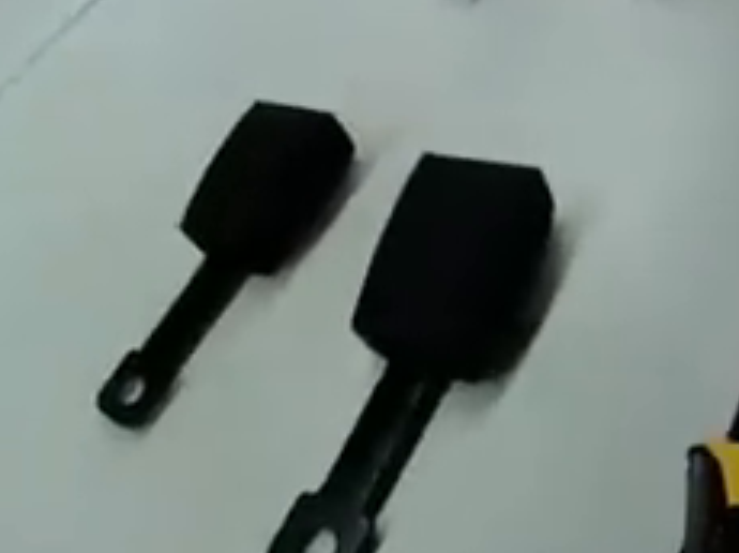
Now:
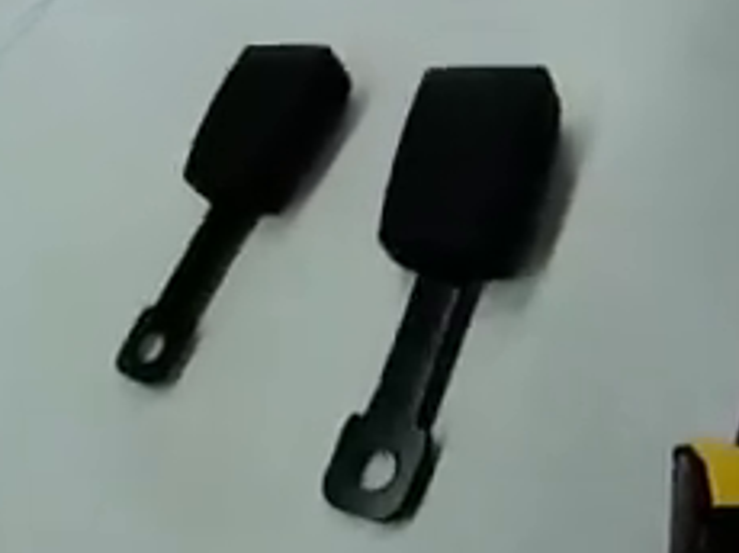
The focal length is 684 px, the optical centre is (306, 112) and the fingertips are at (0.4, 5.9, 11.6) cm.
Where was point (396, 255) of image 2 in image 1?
[369, 341]
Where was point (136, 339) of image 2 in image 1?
[118, 380]
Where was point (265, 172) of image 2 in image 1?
[258, 234]
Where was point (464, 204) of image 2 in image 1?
[441, 295]
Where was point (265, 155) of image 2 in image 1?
[259, 219]
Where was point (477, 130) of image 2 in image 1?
[460, 231]
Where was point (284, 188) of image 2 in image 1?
[277, 250]
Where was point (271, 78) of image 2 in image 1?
[272, 142]
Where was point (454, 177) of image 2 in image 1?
[432, 272]
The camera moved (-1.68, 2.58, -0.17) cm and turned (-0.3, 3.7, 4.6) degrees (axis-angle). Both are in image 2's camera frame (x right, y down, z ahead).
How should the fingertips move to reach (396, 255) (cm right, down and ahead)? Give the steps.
In image 1: (369, 341)
Lens distortion: too large to triangulate
Depth: about 22.2 cm
Right of the camera = (x - centre x) * depth / focal length = (396 - 306) * 22.2 / 684 = 2.9 cm
Down from the camera = (y - centre y) * depth / focal length = (255 - 112) * 22.2 / 684 = 4.6 cm
Offset = (right, down, depth) - fingertips = (2.9, 4.6, 22.2) - (0.4, 5.9, 11.6) = (2.5, -1.3, 10.6) cm
Between the fingers? no
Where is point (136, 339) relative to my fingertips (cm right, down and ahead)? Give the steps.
In image 1: (118, 380)
Lens distortion: too large to triangulate
Depth: about 25.7 cm
Right of the camera: about -6.8 cm
Down from the camera: about 9.0 cm
Offset = (right, down, depth) - fingertips = (-6.8, 9.0, 25.7) - (0.4, 5.9, 11.6) = (-7.2, 3.1, 14.1) cm
Between the fingers? no
